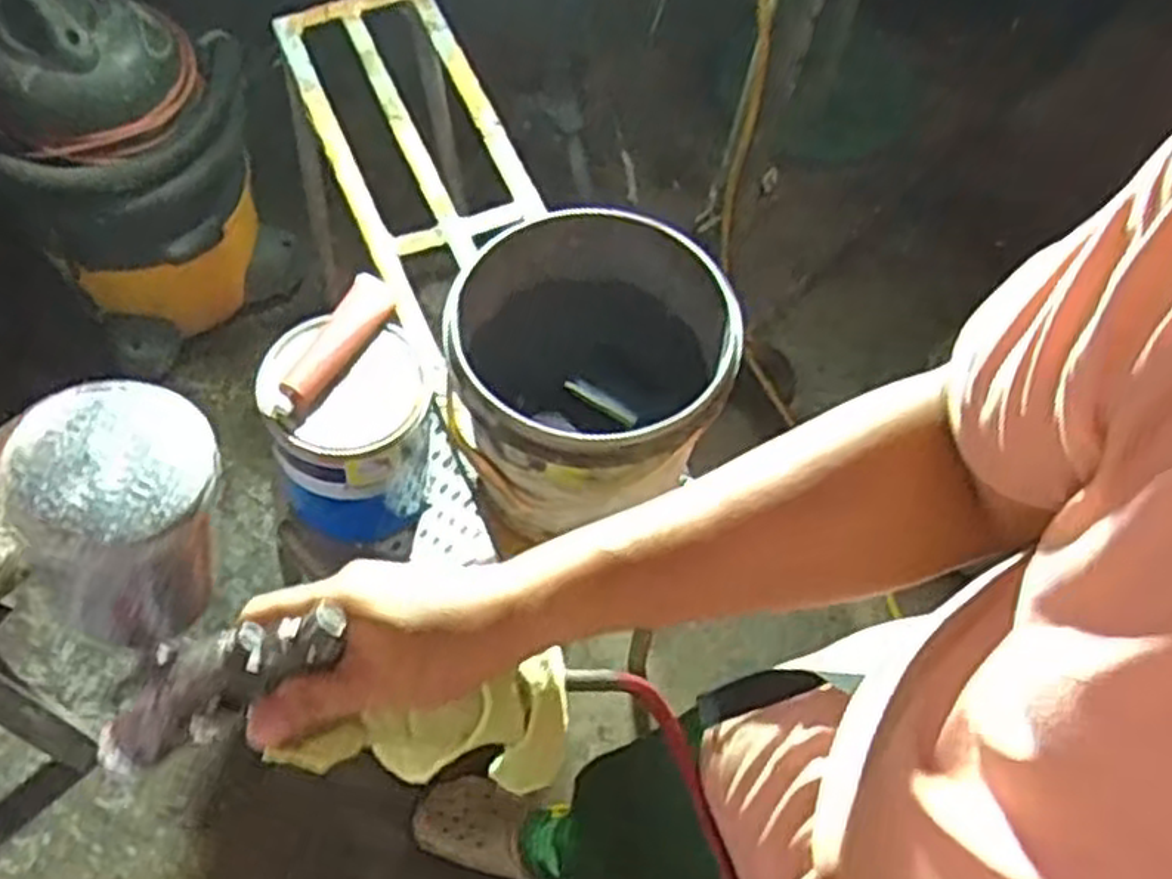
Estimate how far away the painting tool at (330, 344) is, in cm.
97.8
